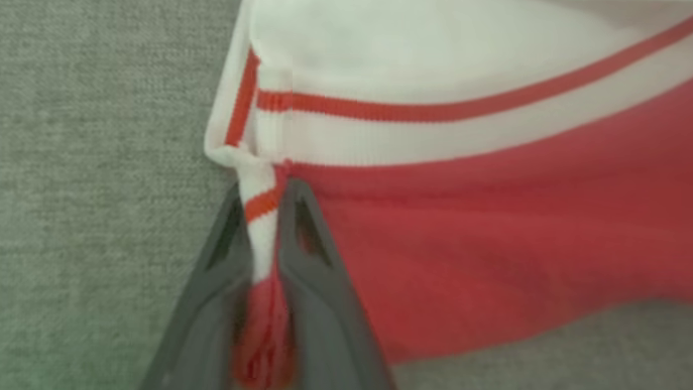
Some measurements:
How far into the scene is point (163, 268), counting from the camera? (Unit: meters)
0.091 meters
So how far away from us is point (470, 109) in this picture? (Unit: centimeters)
11.3 centimeters
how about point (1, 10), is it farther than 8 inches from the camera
No
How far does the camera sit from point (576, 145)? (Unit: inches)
4.5 inches
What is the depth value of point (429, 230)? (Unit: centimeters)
10.2 centimeters
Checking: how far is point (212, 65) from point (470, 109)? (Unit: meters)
0.058 meters
